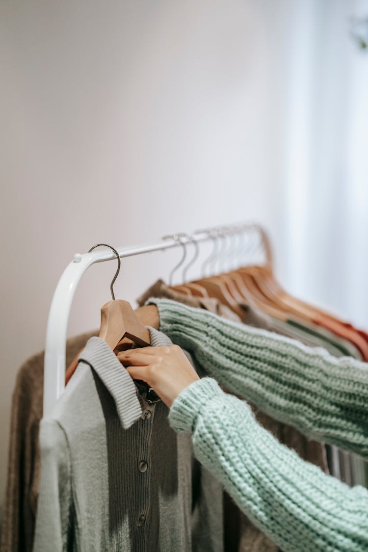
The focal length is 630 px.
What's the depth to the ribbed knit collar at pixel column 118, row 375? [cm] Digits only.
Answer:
88.5
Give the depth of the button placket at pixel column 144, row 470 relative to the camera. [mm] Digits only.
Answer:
956
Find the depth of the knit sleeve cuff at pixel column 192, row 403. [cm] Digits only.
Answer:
85.8
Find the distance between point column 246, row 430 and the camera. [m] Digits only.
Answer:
0.851
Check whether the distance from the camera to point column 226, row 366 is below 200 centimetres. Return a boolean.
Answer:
True
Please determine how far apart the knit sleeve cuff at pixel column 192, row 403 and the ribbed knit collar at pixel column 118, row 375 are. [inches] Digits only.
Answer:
4.4
